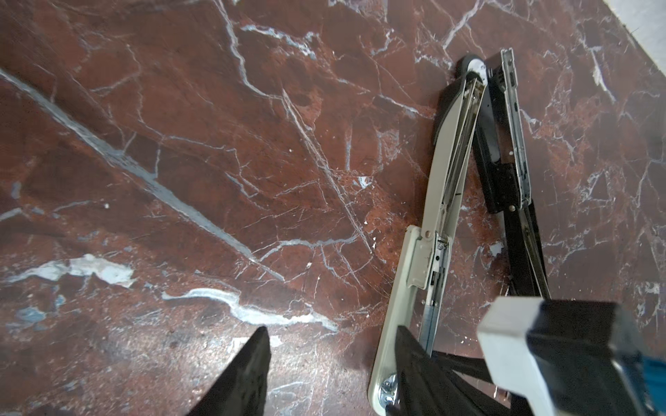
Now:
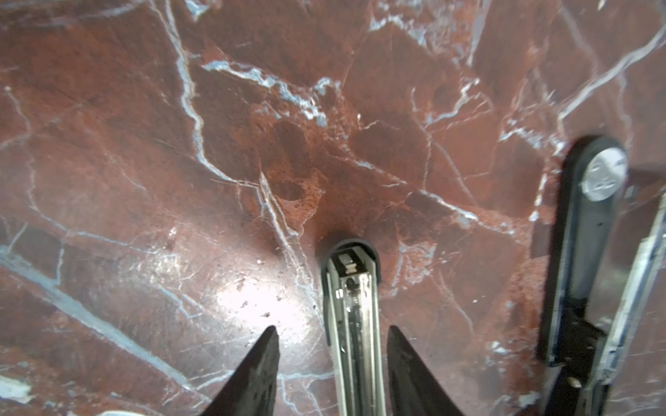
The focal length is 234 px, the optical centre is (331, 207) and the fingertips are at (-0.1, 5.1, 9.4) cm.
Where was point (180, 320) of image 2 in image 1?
[243, 200]
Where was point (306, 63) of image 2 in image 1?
[298, 24]
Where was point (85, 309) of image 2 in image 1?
[175, 196]
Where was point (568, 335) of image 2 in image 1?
[497, 178]
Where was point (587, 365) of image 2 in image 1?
[513, 192]
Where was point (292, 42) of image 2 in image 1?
[289, 13]
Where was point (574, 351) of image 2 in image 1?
[504, 187]
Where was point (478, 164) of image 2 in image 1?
[408, 77]
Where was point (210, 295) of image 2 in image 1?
[261, 178]
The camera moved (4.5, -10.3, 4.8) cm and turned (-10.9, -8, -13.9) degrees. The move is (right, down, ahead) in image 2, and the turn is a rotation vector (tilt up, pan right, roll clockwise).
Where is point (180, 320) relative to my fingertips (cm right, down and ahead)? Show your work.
Same point in image 1: (243, 200)
Lens distortion: small
Without the rotation = (243, 200) rotated by (10.9, 8, 13.9) degrees = (286, 139)
Shift in y = 139 - 320 = -181 px
Pixels from centre = 139 - 207 = -68 px
Depth = (focal length × move down - pixels from centre × move ahead) / shift = (234 × (-10.3) - (-68) × 4.8) / (-181) = (-2410.2 - (-326.4)) / (-181) = -2083.8 / (-181) = 11.5 cm
Right of the camera ≈ -7.4 cm
Down from the camera ≈ 5.2 cm
Offset = (right, down, depth) - fingertips = (-7.4, 5.2, 11.5) - (-0.1, 5.1, 9.4) = (-7.3, 0.1, 2.1) cm
Is that point where the fingertips would close? no
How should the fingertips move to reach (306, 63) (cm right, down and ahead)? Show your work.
Same point in image 1: (298, 24)
Lens distortion: small, but non-square pixels can throw off triangulation
Depth ≈ 10.4 cm
Right of the camera ≈ -1.1 cm
Down from the camera ≈ -6.0 cm
Offset = (right, down, depth) - fingertips = (-1.1, -6.0, 10.4) - (-0.1, 5.1, 9.4) = (-1.0, -11.1, 1.0) cm
Is that point where the fingertips would close? no
